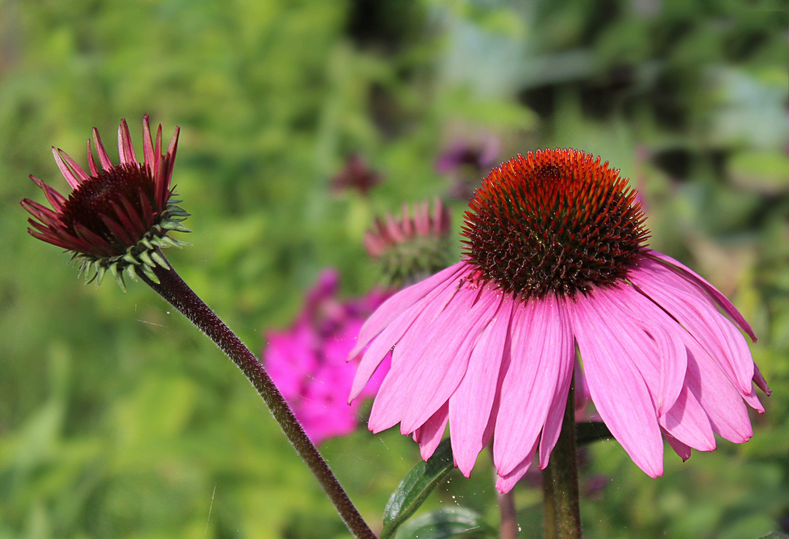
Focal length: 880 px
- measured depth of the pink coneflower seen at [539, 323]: 17 centimeters
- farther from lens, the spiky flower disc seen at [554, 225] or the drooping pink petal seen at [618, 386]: the spiky flower disc
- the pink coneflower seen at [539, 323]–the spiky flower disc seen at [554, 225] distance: 3 centimeters
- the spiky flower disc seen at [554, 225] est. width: 4 centimeters
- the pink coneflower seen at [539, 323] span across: 7 centimeters
